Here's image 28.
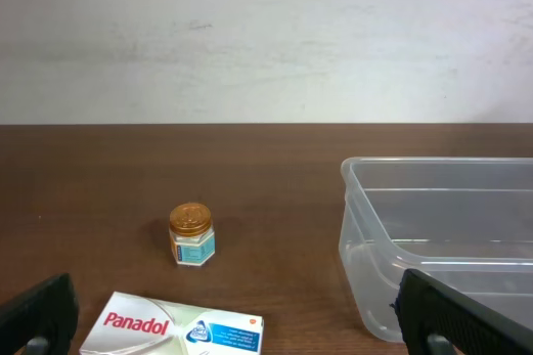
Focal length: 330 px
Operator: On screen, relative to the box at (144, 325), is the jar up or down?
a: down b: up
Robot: b
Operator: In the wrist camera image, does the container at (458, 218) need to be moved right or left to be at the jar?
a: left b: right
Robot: a
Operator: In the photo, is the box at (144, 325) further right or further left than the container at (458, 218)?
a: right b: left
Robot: b
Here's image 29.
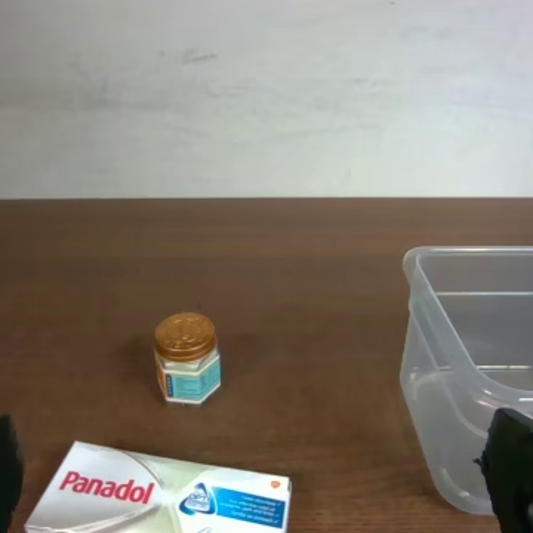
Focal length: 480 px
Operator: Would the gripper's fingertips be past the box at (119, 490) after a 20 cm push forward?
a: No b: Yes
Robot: b
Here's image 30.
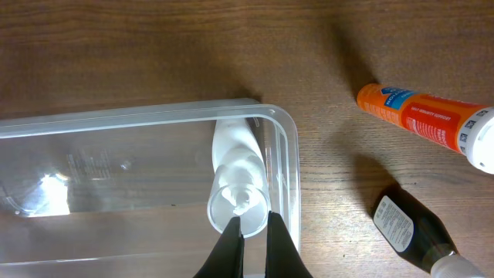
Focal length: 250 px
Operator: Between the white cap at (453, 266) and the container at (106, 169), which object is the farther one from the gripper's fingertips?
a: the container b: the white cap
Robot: a
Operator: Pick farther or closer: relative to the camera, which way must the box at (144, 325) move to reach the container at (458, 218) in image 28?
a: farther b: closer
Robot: a
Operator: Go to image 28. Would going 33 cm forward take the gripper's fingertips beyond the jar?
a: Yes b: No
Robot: a
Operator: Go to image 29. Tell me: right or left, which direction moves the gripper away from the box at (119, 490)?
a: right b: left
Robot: a
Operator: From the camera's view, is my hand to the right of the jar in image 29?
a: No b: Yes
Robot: b
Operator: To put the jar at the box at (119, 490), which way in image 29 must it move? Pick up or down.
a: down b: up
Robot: a
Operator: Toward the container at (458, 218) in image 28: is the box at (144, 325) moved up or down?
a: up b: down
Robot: a
